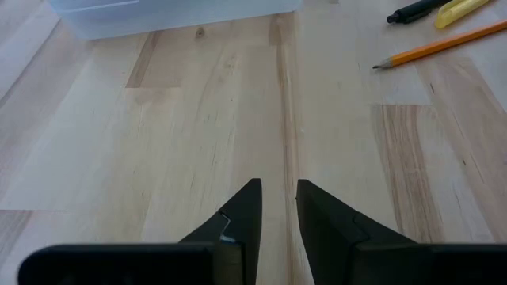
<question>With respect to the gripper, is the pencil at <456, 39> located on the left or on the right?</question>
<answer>Right</answer>
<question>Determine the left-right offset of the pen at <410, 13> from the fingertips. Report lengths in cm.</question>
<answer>Right by 12.5cm</answer>
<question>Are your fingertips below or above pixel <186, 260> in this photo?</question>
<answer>Above</answer>
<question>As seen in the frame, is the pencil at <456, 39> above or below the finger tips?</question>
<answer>Above</answer>
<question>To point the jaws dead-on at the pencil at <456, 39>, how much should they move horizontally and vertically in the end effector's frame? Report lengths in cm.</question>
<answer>Right by 15.2cm and up by 6.5cm</answer>
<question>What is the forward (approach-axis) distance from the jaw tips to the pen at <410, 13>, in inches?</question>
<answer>Approximately 6.0in</answer>
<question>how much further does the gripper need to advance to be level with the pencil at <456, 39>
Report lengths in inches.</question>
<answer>Approximately 4.9in</answer>
